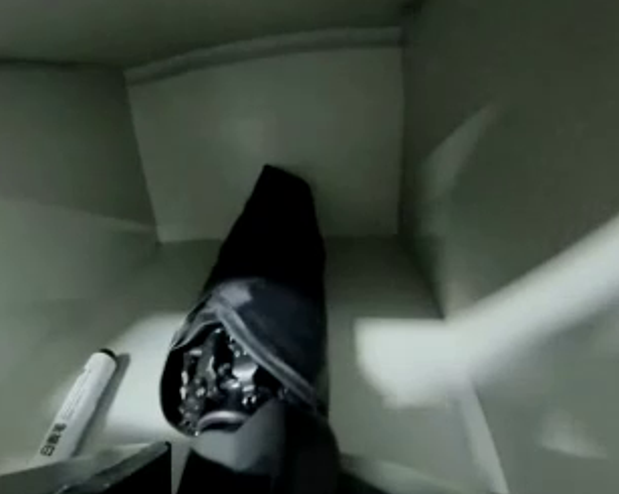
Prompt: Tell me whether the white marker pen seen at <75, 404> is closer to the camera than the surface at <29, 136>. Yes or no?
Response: Yes

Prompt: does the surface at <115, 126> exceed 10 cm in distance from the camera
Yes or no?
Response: Yes

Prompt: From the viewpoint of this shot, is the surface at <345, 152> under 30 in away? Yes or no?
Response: Yes

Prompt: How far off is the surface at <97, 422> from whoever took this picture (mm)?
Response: 116 mm

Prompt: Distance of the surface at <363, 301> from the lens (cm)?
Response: 23.3 cm

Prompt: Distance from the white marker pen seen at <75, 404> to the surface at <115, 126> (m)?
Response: 0.284 m

